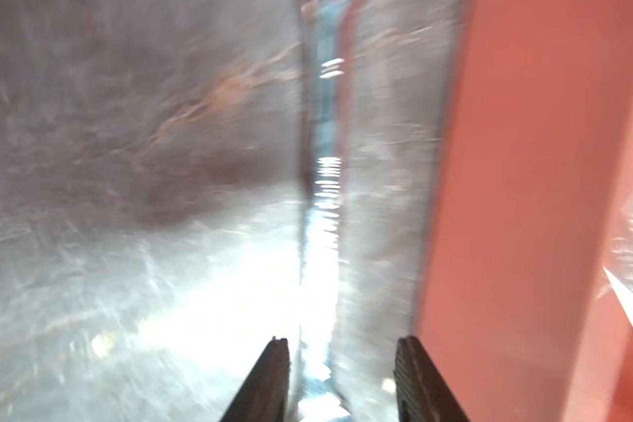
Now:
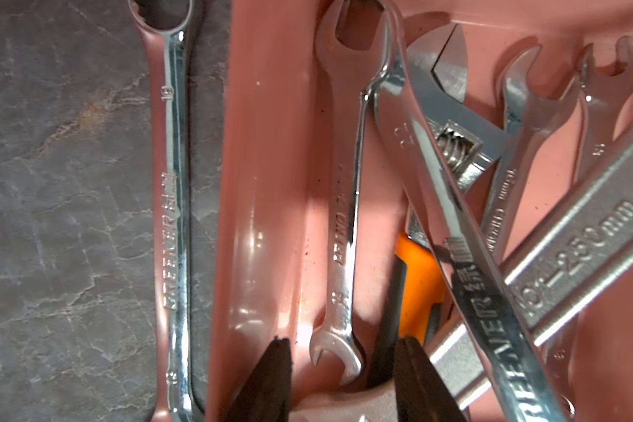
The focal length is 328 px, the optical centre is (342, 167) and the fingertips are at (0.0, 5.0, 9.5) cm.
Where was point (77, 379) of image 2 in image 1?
[196, 409]
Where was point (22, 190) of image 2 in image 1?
[123, 194]
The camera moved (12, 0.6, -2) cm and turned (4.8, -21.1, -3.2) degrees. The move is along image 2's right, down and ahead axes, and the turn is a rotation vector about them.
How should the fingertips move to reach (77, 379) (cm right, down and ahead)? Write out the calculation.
In image 1: (196, 409)
Lens distortion: small
Without the rotation = (196, 409) rotated by (-4.8, 21.1, 3.2) degrees = (308, 423)
Disparity in x = 308 - 77 = 231 px
Pixels from centre = 308 - 342 = -34 px
Depth = (focal length * move right - pixels from centre * move ahead) / disparity = (328 * 12 - (-34) * (-2)) / 231 = (3936 - 68) / 231 = 3868 / 231 = 16.7 cm
Right of the camera ~ -13.6 cm
Down from the camera ~ 10.1 cm
From the fingertips = (right, down, depth) - fingertips = (-13.6, 10.1, 16.7) - (0.0, 5.0, 9.5) = (-13.6, 5.1, 7.2) cm
Would closing now pinch that exact spot? no
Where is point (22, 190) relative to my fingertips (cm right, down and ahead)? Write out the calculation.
In image 1: (123, 194)
Lens distortion: small
Without the rotation = (123, 194) rotated by (-4.8, 21.1, 3.2) degrees = (266, 209)
Disparity in x = 266 - 22 = 244 px
Pixels from centre = 266 - 342 = -76 px
Depth = (focal length * move right - pixels from centre * move ahead) / disparity = (328 * 12 - (-76) * (-2)) / 244 = (3936 - 152) / 244 = 3784 / 244 = 15.5 cm
Right of the camera = (x - centre x) * depth / focal length = (22 - 342) * 15.5 / 328 = -15.1 cm
Down from the camera = (y - centre y) * depth / focal length = (190 - 167) * 15.5 / 328 = 1.1 cm
From the fingertips = (right, down, depth) - fingertips = (-15.1, 1.1, 15.5) - (0.0, 5.0, 9.5) = (-15.1, -3.9, 6.0) cm
Would closing now pinch that exact spot? no
